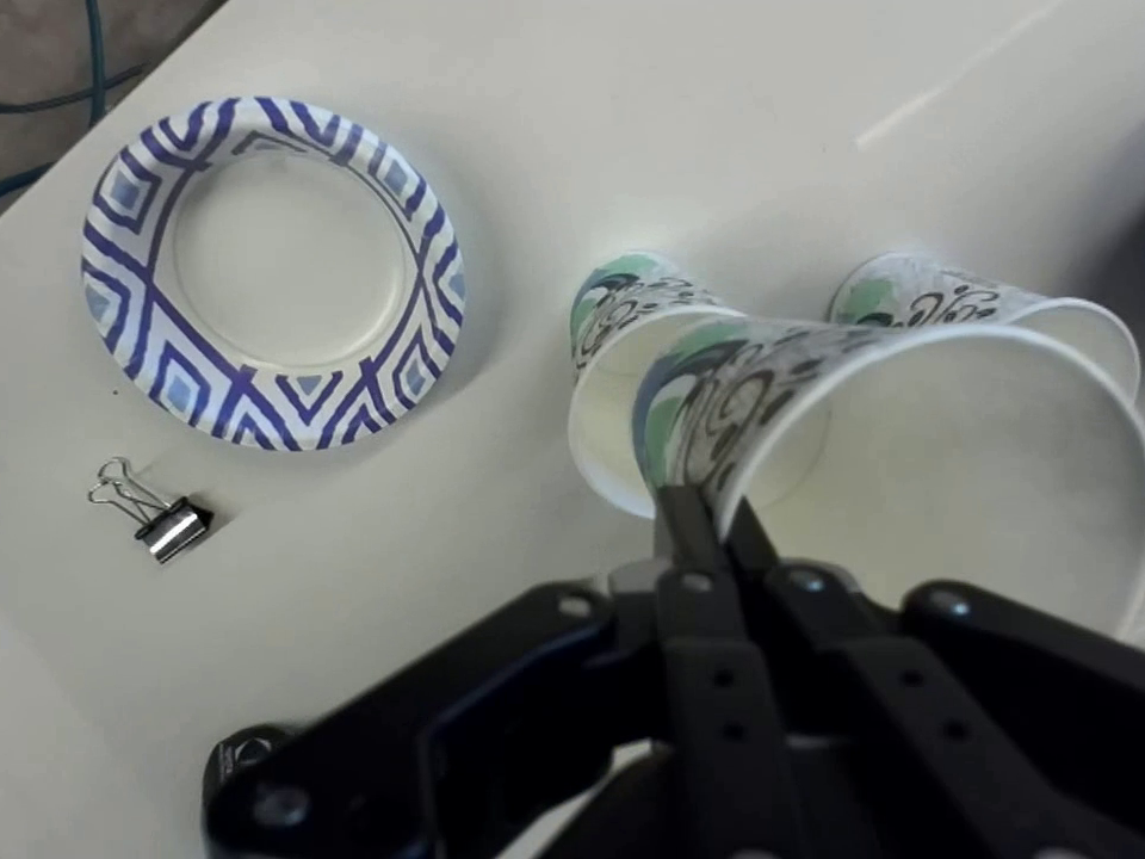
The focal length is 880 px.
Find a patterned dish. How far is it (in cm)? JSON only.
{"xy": [311, 403], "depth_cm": 40.0}
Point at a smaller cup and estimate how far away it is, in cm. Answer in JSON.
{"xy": [905, 290], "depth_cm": 37.9}
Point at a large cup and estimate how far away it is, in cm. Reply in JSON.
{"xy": [932, 451], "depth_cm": 20.0}
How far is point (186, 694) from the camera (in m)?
0.509
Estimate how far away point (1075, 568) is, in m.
0.184
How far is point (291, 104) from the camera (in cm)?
32.5
